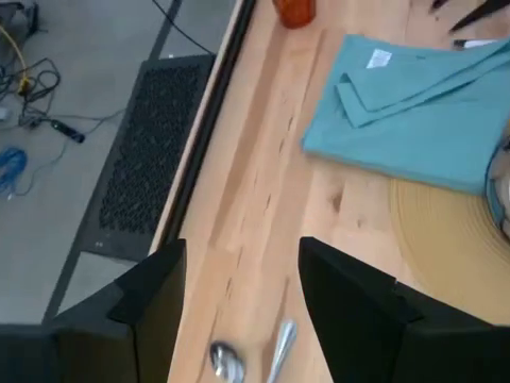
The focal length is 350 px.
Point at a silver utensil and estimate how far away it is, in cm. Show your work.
Position in the image: (226, 362)
Endpoints: (211, 362), (242, 362)
Size in pixels = 242 - 211 = 31 px
Physical size ≈ 3.9 cm
Depth = focal length × physical size / size in pixels = 350 × 3.9 / 31 = 44.0 cm
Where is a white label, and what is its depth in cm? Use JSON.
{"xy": [379, 59], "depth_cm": 52.6}
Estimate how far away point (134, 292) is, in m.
0.069
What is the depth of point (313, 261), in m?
0.095
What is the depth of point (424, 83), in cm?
47.2
